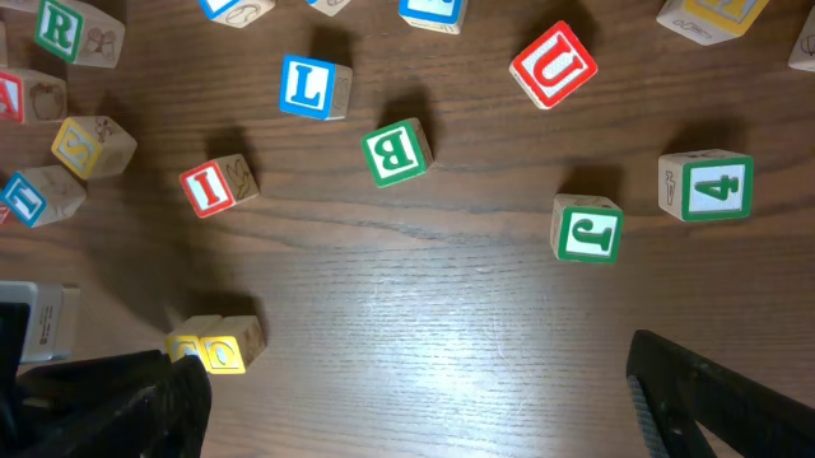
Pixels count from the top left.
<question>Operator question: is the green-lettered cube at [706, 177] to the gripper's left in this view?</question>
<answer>No.</answer>
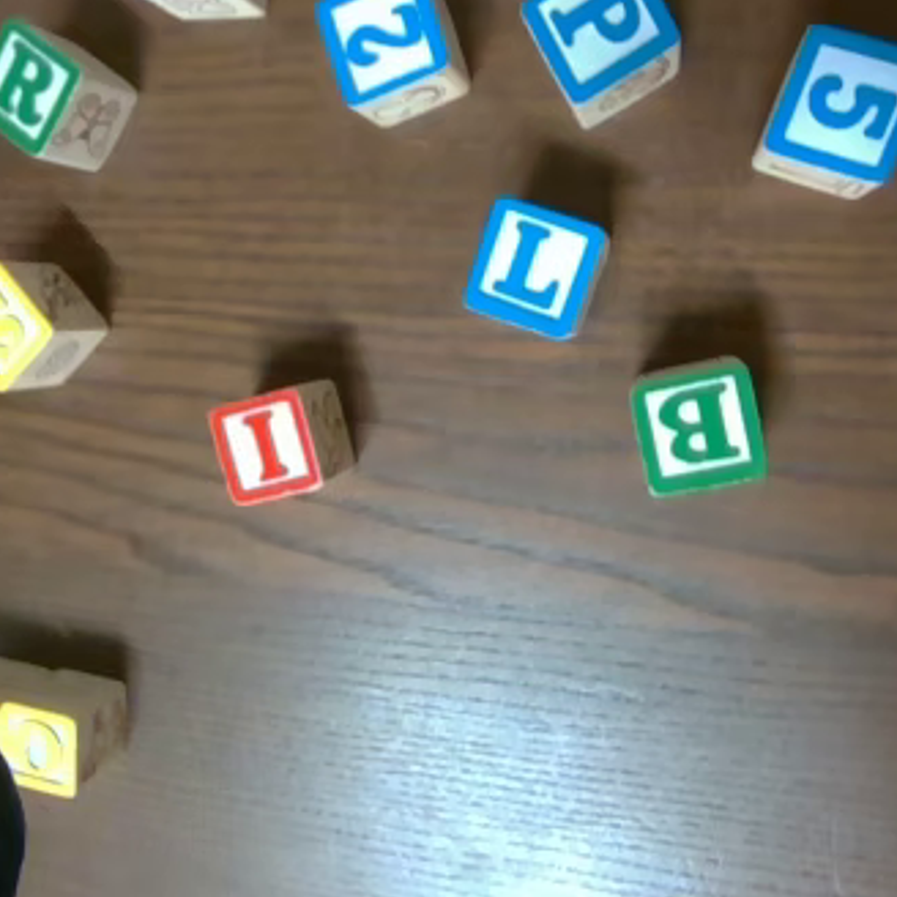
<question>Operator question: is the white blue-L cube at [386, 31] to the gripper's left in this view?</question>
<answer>Yes.</answer>
